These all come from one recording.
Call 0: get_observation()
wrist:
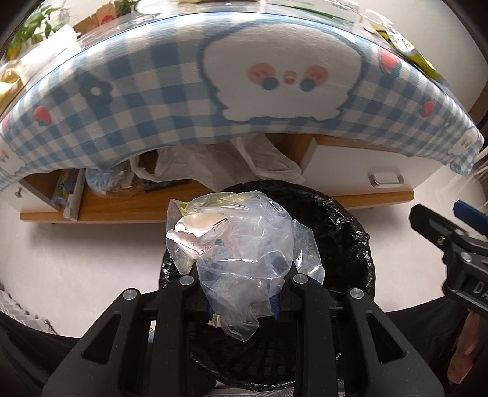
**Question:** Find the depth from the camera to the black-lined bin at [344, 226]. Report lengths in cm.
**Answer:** The camera sees the black-lined bin at [344, 226] at a depth of 22.7 cm.

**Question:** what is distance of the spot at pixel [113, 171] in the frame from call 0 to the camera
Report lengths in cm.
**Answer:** The spot at pixel [113, 171] in the frame from call 0 has a depth from the camera of 29.5 cm.

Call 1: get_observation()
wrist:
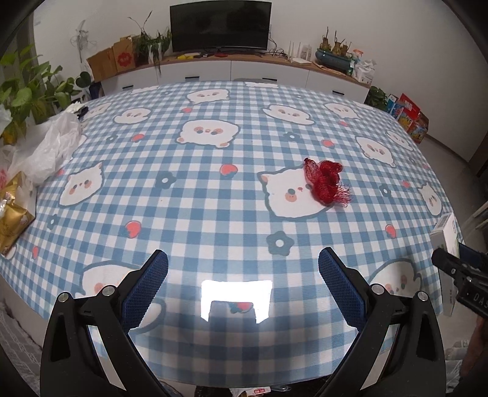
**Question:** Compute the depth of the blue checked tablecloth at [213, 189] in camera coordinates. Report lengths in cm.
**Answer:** From the viewpoint of this photo, the blue checked tablecloth at [213, 189] is 23.0 cm away.

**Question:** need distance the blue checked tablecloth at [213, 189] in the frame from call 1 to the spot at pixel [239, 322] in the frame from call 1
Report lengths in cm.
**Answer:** The distance from the blue checked tablecloth at [213, 189] in the frame from call 1 to the spot at pixel [239, 322] in the frame from call 1 is 15.4 cm.

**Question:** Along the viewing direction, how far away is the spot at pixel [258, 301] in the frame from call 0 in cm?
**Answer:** The z-distance from the camera to the spot at pixel [258, 301] in the frame from call 0 is 8.0 cm.

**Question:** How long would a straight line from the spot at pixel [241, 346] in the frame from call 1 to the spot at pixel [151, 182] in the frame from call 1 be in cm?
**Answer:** The spot at pixel [241, 346] in the frame from call 1 and the spot at pixel [151, 182] in the frame from call 1 sit about 22.1 cm from each other.

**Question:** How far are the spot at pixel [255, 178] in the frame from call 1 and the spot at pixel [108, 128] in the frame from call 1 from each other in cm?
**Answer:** A string stretched from the spot at pixel [255, 178] in the frame from call 1 to the spot at pixel [108, 128] in the frame from call 1 would measure 34.4 cm.

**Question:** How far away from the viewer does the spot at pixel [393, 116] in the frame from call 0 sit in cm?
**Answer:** The range from the camera to the spot at pixel [393, 116] in the frame from call 0 is 11.3 cm.

